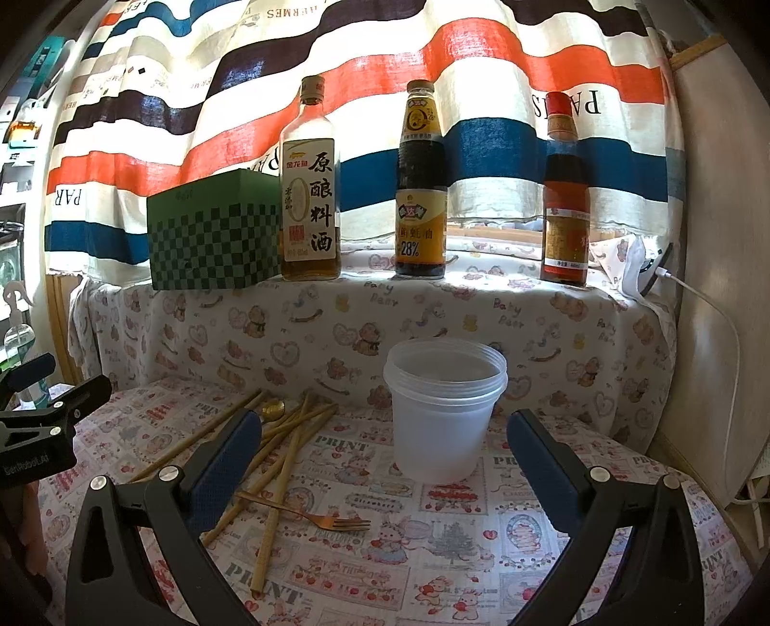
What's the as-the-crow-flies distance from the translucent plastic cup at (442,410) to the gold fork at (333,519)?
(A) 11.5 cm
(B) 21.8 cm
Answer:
A
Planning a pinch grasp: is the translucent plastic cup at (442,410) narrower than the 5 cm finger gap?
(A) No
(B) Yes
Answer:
A
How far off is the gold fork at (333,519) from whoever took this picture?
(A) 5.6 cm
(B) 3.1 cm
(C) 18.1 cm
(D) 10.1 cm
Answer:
C
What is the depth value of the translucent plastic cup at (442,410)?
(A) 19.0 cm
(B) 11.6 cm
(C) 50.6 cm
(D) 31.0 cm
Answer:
A
